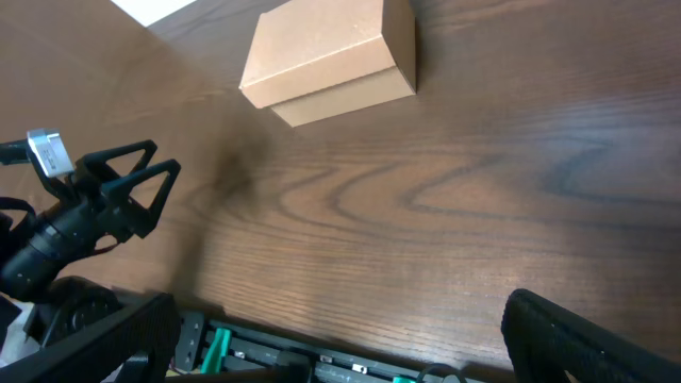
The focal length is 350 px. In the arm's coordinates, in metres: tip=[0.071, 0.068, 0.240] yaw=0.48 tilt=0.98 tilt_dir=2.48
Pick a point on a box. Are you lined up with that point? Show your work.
Box: at (332, 60)
Spot straight below the gripper: (494, 337)
Gap right in the image: about -0.100 m
Gap up in the image: about 0.272 m
Image right, in the arm's axes = (cos(yaw), sin(yaw)) = (cos(0.48), sin(0.48)) = (0.887, 0.462)
Image up, in the arm's axes = (-sin(yaw), cos(yaw)) = (-0.462, 0.887)
Move = gap right * image right + gap up * image up = -0.100 * (0.887, 0.462) + 0.272 * (-0.462, 0.887) = (-0.214, 0.195) m
New position = tip + move = (0.071, 0.068) + (-0.214, 0.195) = (-0.143, 0.263) m
Length of the move = sqrt((-0.214)^2 + 0.195^2) = 0.290 m
Lined up (within 0.02 m)? 0.290 >= 0.02, so no
